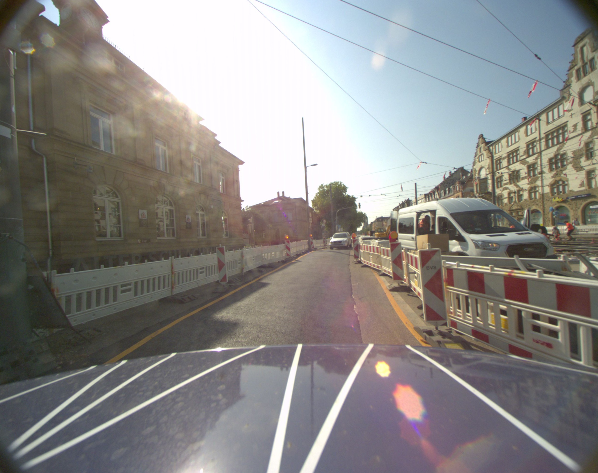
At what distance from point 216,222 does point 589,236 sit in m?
39.2

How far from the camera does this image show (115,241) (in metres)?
10.8

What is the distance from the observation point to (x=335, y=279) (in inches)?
323

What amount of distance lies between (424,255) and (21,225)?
13866 mm

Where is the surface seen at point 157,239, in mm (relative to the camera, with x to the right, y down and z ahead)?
(-8886, 30, 13093)

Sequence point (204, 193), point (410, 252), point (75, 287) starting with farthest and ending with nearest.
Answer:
point (204, 193)
point (410, 252)
point (75, 287)

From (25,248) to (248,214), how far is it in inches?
1444

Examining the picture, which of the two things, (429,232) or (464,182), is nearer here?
(429,232)

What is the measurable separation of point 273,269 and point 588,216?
42.0 metres

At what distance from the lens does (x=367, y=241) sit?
41.0 feet

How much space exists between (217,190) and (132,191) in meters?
7.34

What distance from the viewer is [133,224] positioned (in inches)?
449

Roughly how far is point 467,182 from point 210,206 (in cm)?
6426

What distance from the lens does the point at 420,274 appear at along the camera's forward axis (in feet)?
9.81

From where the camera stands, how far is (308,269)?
32.4 feet

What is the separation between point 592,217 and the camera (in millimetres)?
26487

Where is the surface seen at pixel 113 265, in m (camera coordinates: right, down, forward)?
(-9.13, 1.32, 10.28)

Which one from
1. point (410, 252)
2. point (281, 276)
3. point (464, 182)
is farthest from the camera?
point (464, 182)

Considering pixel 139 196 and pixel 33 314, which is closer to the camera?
pixel 33 314

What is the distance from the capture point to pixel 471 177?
54.9 metres

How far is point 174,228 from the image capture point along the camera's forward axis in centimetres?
1440

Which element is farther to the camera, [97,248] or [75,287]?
[97,248]

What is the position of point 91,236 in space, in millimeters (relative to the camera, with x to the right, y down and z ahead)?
(-9485, -125, 9568)
